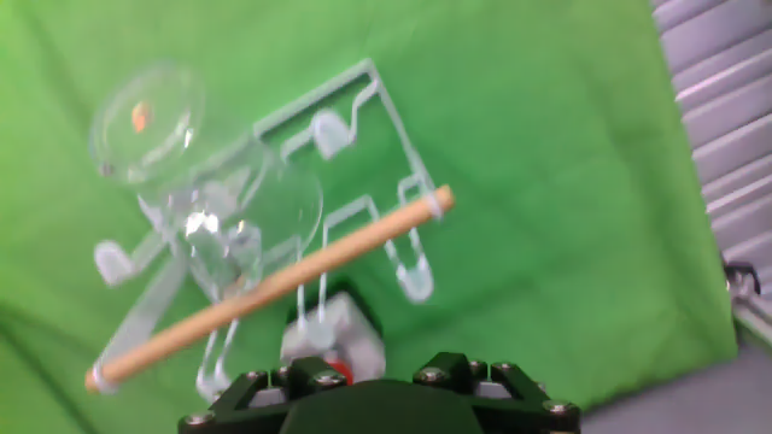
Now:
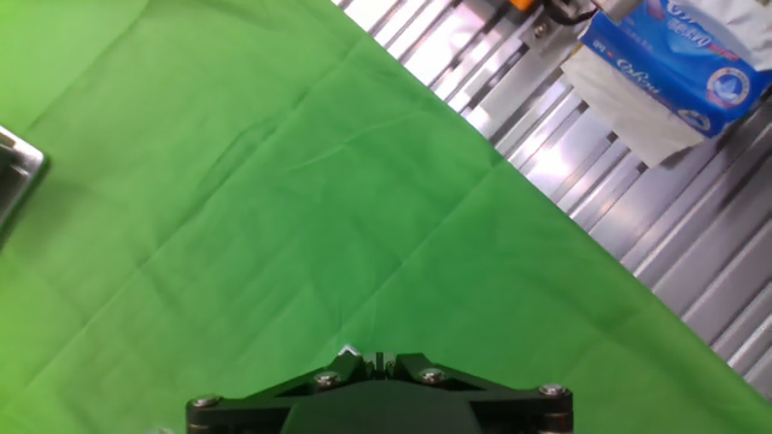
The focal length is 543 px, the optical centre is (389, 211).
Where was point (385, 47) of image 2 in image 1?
out of view
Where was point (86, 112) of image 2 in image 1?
out of view
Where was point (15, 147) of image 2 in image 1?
out of view
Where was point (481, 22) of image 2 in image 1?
out of view
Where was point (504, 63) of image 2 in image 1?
out of view
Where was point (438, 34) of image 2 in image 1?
out of view
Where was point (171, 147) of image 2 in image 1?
out of view
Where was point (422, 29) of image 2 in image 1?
out of view
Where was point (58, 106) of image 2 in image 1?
out of view
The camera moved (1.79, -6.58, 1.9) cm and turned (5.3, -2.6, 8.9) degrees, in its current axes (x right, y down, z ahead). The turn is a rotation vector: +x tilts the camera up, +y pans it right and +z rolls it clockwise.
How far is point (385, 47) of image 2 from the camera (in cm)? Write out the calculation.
Match in image 1: out of view, so can't triangulate
Depth by eye ≈ 52.9 cm
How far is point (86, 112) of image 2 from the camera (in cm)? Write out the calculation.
Match in image 1: out of view, so can't triangulate
Depth by eye ≈ 53.5 cm
